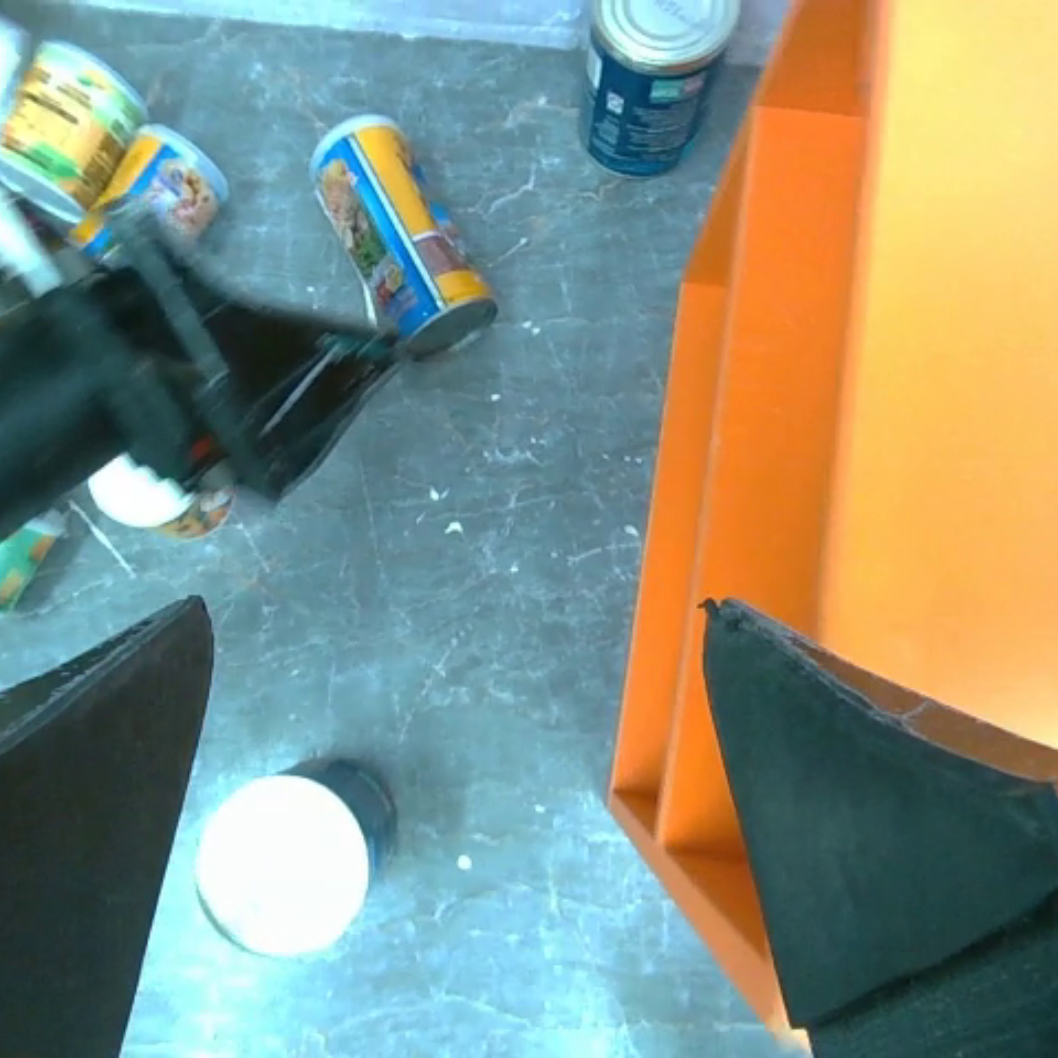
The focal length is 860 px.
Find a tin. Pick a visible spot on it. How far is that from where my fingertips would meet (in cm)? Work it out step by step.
Where the fingertips would meet: at (454, 629), depth ≈ 14.9 cm
Tin: at (653, 56), depth ≈ 47.6 cm
Ahead = object depth − fingertip depth = 47.6 − 14.9 = 32.7 cm
Right of the fingertips ≈ 10.7 cm
Down from the fingertips ≈ -28.2 cm
Total distance = √(ahead² + right² + down²) = √(32.7² + 10.7² + (-28.2)²) = 44.5 cm
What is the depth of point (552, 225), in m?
0.580
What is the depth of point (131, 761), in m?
0.115
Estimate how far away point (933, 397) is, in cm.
19.4
